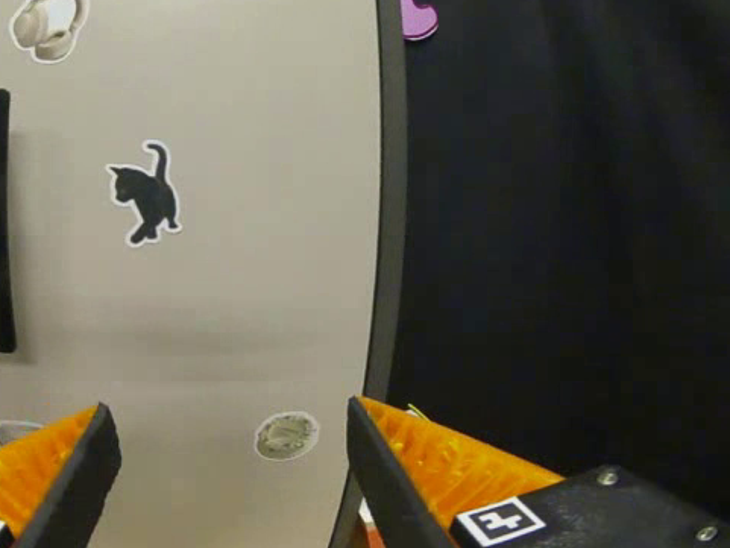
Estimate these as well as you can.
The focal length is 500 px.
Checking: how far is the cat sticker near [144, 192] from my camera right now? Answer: 22.6 centimetres
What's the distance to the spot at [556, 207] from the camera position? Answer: 90.8 centimetres
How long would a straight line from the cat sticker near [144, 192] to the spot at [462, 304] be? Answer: 70.1 centimetres
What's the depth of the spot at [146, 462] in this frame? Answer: 26.8 centimetres
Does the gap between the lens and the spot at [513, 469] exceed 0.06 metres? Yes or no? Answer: yes
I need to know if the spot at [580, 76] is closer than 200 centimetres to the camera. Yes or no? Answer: yes
